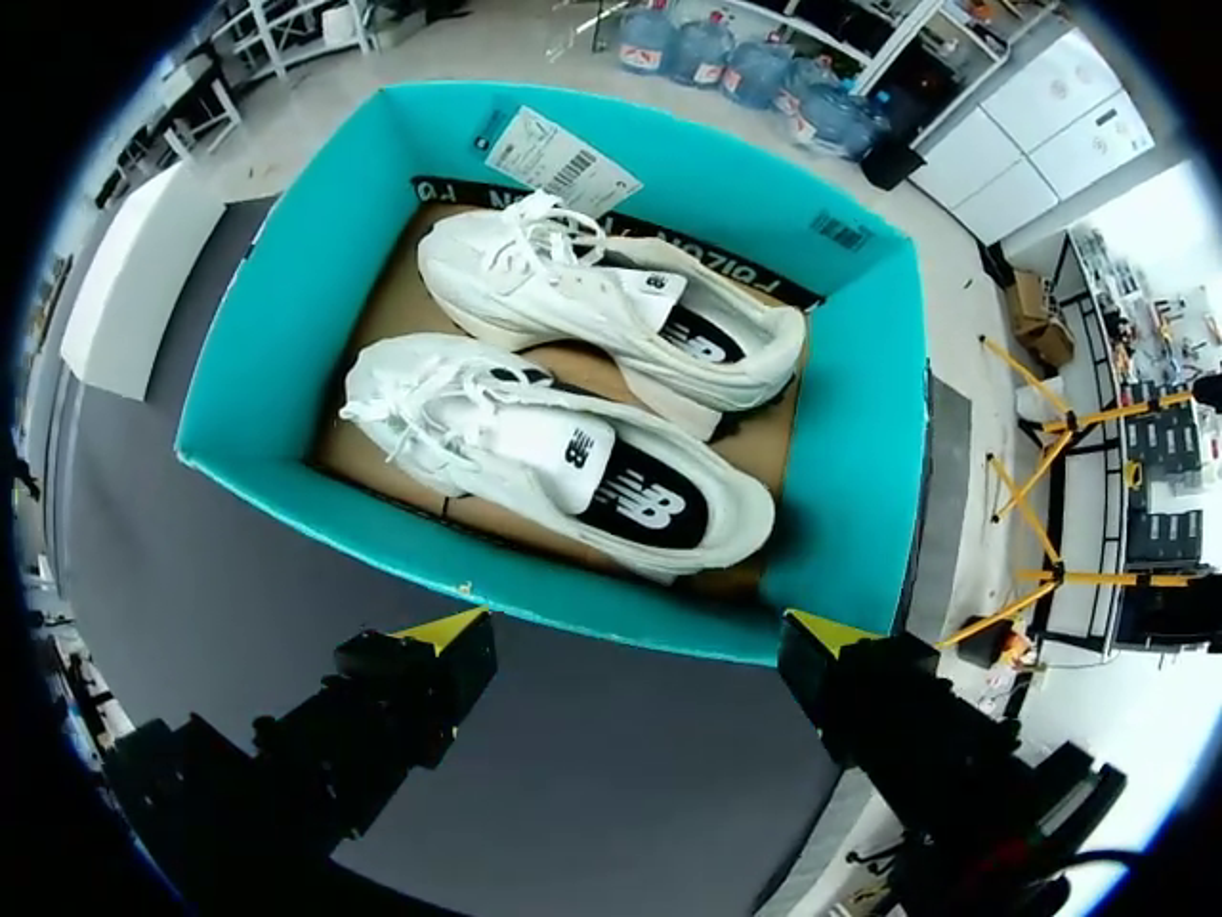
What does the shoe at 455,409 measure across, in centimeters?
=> Roughly 6.9 cm.
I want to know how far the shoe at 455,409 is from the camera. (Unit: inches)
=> Roughly 8.0 in.
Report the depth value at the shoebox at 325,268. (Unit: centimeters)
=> Roughly 19.7 cm.
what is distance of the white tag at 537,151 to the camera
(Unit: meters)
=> Roughly 0.216 m.
